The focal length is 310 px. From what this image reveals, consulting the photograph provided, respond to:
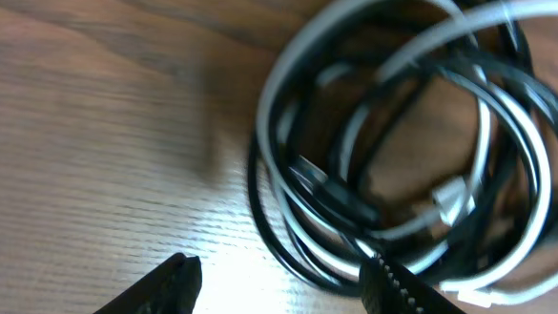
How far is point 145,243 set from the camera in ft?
0.42

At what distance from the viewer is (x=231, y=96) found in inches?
4.62

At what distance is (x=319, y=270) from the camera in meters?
0.13

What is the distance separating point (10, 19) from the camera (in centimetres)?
10.7

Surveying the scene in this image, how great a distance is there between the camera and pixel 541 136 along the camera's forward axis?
0.417 ft

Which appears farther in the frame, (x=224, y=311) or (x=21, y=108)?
(x=224, y=311)

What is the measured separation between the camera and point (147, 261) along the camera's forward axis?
5.14 inches

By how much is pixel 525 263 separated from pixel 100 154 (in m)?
0.19

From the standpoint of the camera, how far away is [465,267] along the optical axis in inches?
5.14

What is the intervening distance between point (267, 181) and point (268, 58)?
47mm

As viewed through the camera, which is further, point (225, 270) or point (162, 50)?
point (225, 270)

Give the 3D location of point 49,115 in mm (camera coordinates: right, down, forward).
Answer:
(-85, -16, 115)

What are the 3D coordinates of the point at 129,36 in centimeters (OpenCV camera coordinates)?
(-5.3, -4.3, 11.1)

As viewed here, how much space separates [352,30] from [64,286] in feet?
0.52

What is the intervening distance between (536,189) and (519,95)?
1.59 inches

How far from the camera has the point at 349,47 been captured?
0.379 feet

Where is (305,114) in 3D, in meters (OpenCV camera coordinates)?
(0.010, -0.016, 0.120)

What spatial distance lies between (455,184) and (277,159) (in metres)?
0.08

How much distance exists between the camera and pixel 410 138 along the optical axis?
0.12 metres
